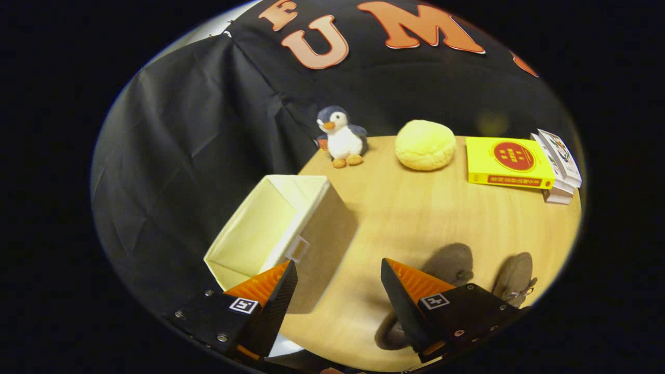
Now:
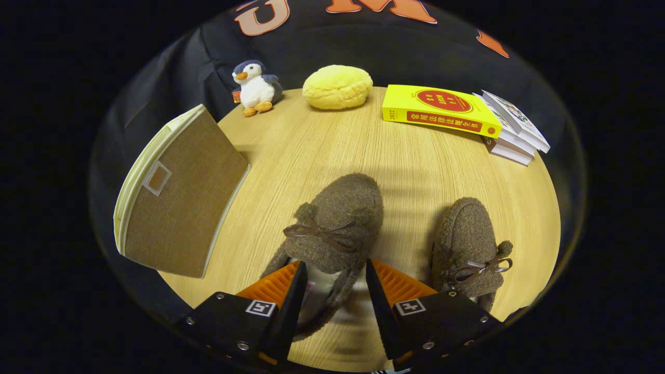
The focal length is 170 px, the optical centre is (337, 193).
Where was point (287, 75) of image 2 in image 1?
[363, 119]
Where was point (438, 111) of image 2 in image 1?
[512, 173]
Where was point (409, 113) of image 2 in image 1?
[490, 176]
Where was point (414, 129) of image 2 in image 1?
[492, 189]
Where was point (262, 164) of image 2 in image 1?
[371, 224]
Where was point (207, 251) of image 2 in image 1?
[319, 297]
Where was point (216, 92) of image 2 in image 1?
[290, 131]
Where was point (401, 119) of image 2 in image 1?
[483, 181]
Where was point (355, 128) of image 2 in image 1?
[447, 190]
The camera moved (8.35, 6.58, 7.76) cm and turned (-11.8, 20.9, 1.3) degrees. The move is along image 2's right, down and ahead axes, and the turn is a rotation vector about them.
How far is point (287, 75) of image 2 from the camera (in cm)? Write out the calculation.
Match in image 1: (363, 119)
Lens distortion: too large to triangulate
Depth ≈ 52.6 cm
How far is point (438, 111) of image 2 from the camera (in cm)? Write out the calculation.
Match in image 1: (512, 173)
Lens distortion: too large to triangulate
Depth ≈ 25.7 cm
